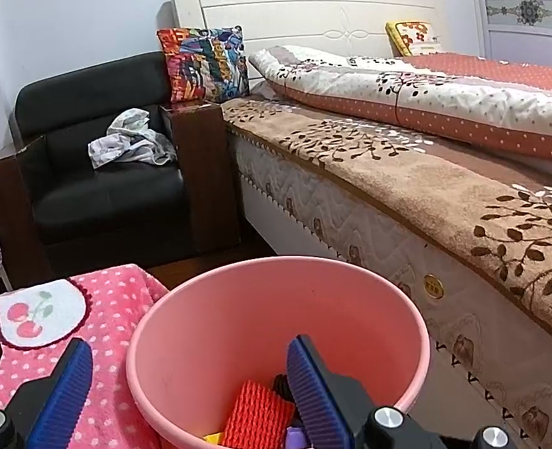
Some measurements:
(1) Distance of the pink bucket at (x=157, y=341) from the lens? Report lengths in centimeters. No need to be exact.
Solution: Approx. 29 centimeters
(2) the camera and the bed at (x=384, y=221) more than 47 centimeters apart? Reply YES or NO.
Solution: YES
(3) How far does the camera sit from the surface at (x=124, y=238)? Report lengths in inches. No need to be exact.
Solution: Approx. 50 inches
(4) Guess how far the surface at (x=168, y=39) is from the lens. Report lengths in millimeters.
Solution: Approx. 1529 millimeters
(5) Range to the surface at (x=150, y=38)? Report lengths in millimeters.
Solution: Approx. 1694 millimeters
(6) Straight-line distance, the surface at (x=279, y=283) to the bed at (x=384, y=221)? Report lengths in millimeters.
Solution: Approx. 315 millimeters
